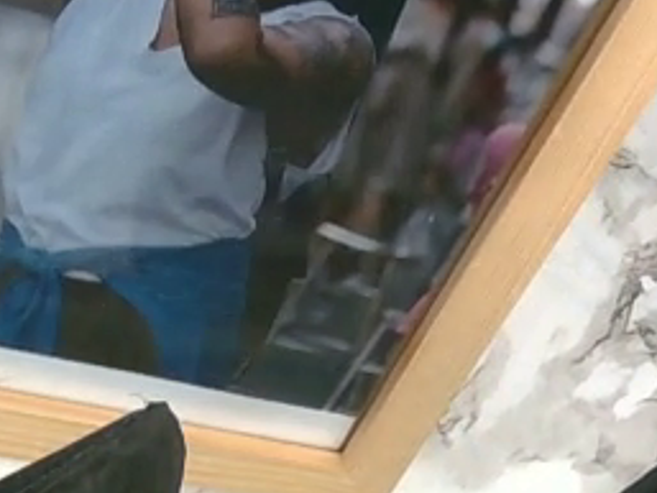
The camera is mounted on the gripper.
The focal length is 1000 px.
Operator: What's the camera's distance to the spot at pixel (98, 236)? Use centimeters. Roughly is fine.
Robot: about 29 centimeters
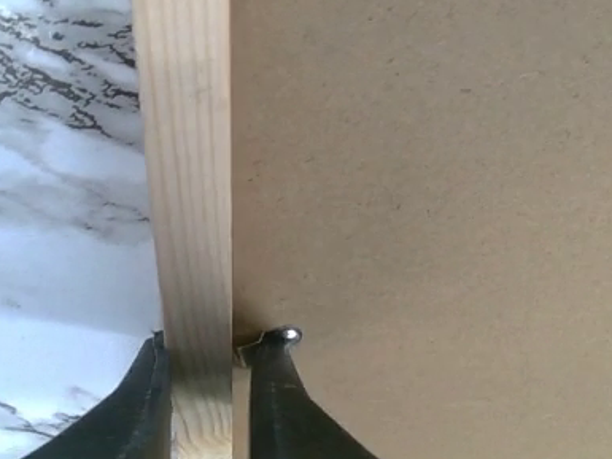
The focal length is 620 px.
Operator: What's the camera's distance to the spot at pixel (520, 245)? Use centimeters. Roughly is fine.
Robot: about 15 centimeters
